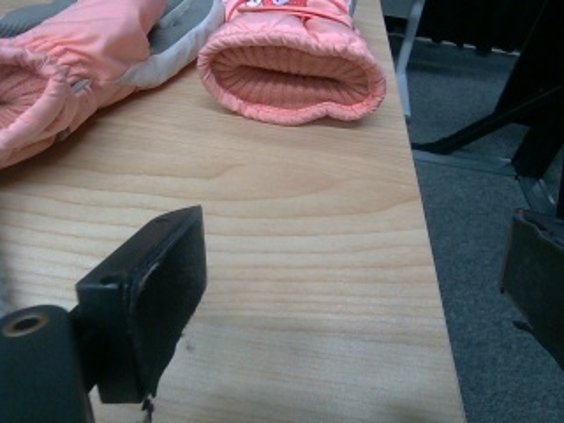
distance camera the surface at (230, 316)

13.4 centimetres.

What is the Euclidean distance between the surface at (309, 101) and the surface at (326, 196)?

6.5 centimetres.

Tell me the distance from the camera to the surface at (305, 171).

19.2 centimetres.

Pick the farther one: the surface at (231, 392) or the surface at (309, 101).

The surface at (309, 101).

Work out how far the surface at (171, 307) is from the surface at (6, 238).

11.0 centimetres.

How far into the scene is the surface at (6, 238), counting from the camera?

15.3 centimetres.

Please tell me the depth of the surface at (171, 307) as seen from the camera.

8.0 centimetres.

